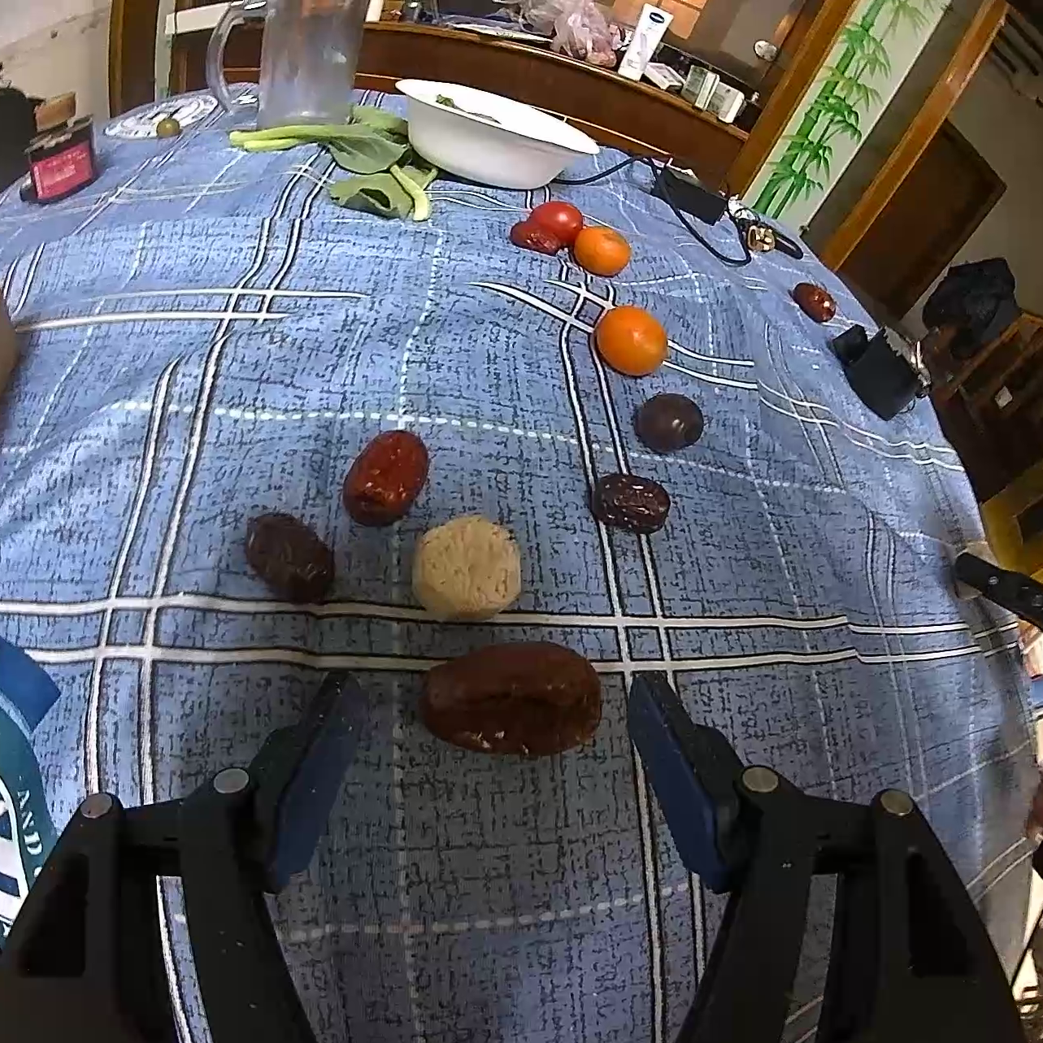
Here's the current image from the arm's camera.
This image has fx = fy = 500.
Please work out how wide the beige round fruit is. I need it in centimeters. No need to be exact.
Just about 3 centimetres.
Compare the depth of the dark plum and the white bowl. Which is farther?
It would be the white bowl.
What length does the brown date have in centimeters? No need to be exact.
around 5 centimetres
Seen from the camera, which is farther off, the tomato or the brown date?
The tomato sits farther back.
